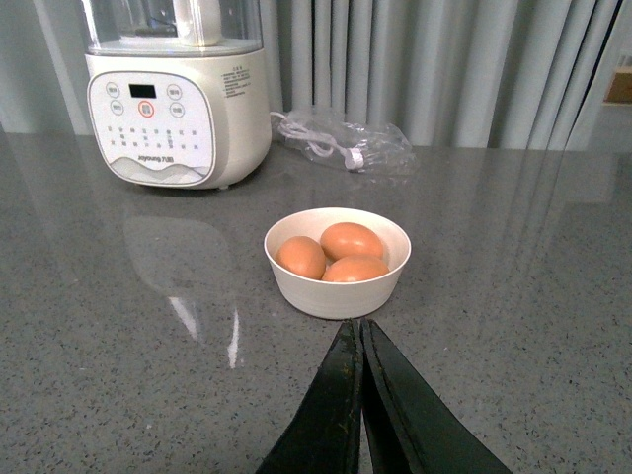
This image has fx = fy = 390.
Q1. What's the camera's distance to pixel column 262, row 142 in m? Round it.
A1. 0.55 m from the camera.

Q2. which is nearer, pixel column 557, row 87 or pixel column 553, row 447
A2. It looks like pixel column 553, row 447 is nearer.

Q3. need distance pixel column 557, row 87 to pixel column 328, row 183
(Unit: m) Round it.
A3. About 0.43 m apart.

Q4. Does pixel column 584, row 443 appear deeper in the image than pixel column 328, row 183?
A4. no

